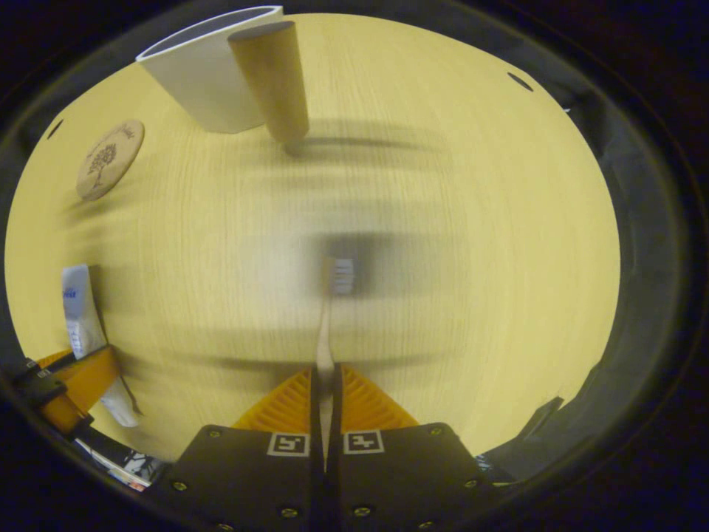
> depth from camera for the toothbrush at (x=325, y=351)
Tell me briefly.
Looking through the camera, the toothbrush at (x=325, y=351) is about 12.9cm away.
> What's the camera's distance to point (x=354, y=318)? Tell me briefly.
Along the camera's viewing axis, point (x=354, y=318) is 13.1cm out.
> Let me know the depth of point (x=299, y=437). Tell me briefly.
From the lens, point (x=299, y=437) is about 6.3cm away.
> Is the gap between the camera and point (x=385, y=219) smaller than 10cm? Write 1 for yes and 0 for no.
0
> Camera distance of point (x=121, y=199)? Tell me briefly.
Point (x=121, y=199) sits 10.5cm from the camera.
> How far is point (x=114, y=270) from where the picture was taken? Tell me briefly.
Point (x=114, y=270) has a depth from the camera of 10.4cm.
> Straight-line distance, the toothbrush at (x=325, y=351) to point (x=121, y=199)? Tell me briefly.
distance from the toothbrush at (x=325, y=351) to point (x=121, y=199) is roughly 18.4cm
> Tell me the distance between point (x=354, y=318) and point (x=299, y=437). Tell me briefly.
Going straight from point (x=354, y=318) to point (x=299, y=437) covers 7.8cm.
